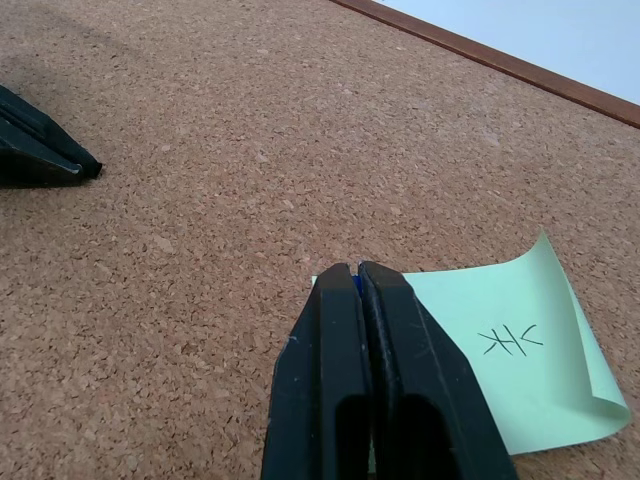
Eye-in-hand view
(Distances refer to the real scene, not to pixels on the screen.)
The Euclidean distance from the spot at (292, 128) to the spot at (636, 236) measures 131 mm.
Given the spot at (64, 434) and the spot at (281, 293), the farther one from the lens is the spot at (281, 293).
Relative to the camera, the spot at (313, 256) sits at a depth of 119 mm.
